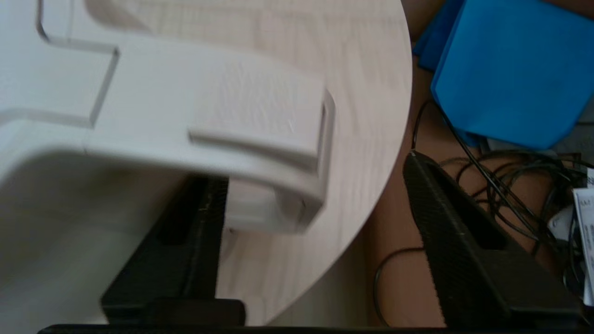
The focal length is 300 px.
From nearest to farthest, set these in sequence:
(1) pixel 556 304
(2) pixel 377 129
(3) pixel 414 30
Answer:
(1) pixel 556 304, (2) pixel 377 129, (3) pixel 414 30

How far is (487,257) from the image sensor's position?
71mm

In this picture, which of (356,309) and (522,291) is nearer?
(522,291)

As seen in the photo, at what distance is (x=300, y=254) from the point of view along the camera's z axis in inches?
8.79

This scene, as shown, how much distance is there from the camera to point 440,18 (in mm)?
538

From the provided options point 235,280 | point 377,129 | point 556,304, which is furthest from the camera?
point 377,129

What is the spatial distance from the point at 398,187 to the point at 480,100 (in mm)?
204

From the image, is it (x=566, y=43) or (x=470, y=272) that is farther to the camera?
(x=566, y=43)

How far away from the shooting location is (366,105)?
259 mm

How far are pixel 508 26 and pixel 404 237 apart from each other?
0.383m

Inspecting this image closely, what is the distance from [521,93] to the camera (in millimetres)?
510

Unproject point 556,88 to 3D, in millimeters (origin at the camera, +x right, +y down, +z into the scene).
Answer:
(446, -138, 510)

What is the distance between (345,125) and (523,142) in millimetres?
470

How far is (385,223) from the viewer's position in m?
0.521

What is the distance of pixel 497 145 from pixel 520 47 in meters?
0.168

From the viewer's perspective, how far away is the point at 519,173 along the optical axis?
1.820 ft

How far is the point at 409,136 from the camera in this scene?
1.894ft

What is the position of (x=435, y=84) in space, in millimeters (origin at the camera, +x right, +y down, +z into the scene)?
(229, -140, 495)

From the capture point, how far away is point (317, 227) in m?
0.229

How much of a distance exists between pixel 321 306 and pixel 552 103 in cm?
54.3

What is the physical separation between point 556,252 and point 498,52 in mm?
347

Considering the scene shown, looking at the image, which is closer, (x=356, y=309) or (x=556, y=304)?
(x=556, y=304)

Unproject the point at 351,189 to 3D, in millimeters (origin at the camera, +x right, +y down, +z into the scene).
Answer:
(42, 17, 236)
